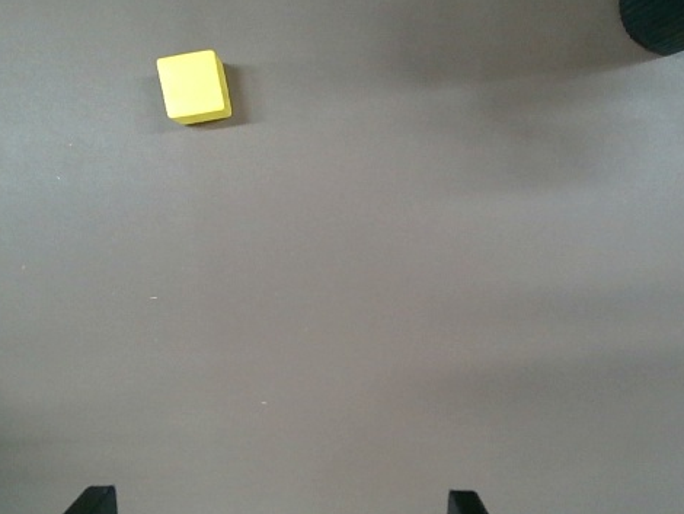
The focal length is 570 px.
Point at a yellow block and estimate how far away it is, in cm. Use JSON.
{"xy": [194, 82], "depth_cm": 47.0}
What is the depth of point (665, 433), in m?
0.581
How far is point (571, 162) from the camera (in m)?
0.529
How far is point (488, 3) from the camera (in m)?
0.503
